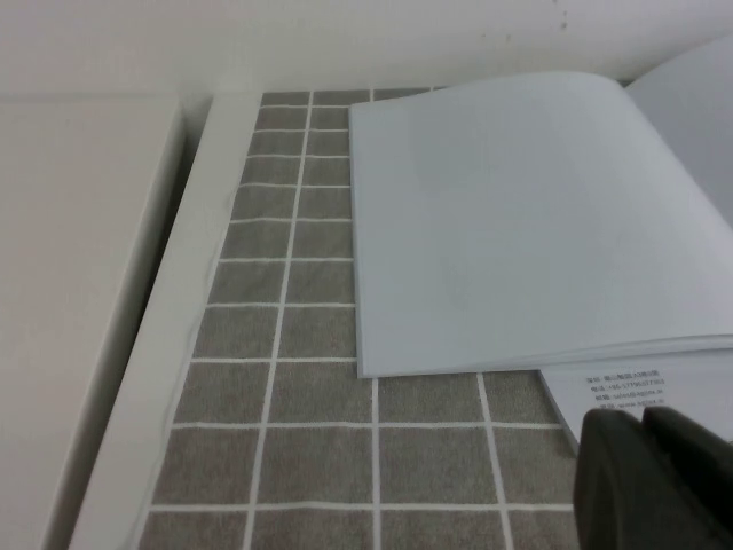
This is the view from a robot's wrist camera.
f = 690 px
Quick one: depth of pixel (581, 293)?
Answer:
36.9 centimeters
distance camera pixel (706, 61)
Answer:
54.5 centimeters
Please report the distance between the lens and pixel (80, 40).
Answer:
57.8 centimeters
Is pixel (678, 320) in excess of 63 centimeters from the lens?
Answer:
no
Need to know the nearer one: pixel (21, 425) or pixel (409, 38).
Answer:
pixel (21, 425)
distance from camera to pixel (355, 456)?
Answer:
30.7 centimeters
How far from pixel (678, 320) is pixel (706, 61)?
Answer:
29.9 centimeters
